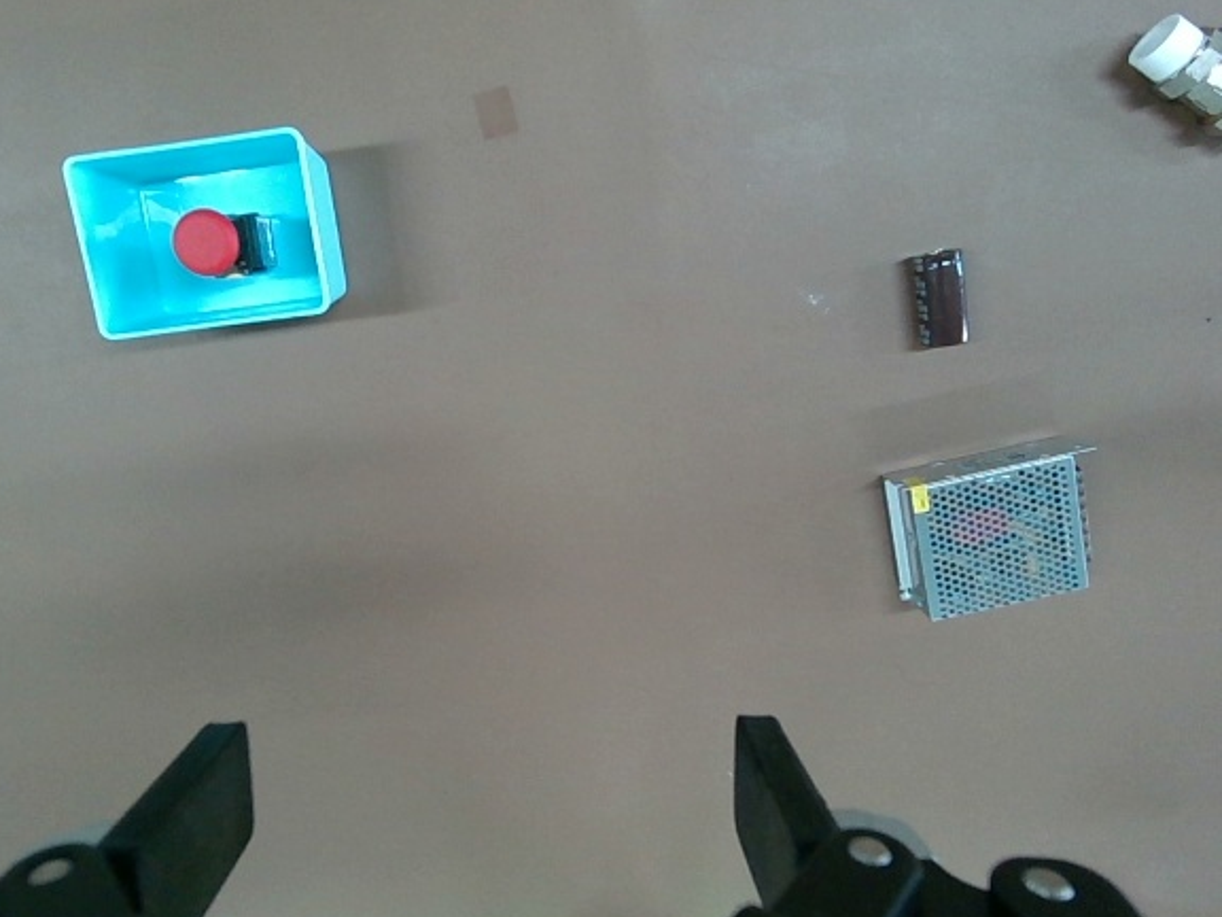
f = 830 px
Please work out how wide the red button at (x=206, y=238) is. Approximately 3.8 cm
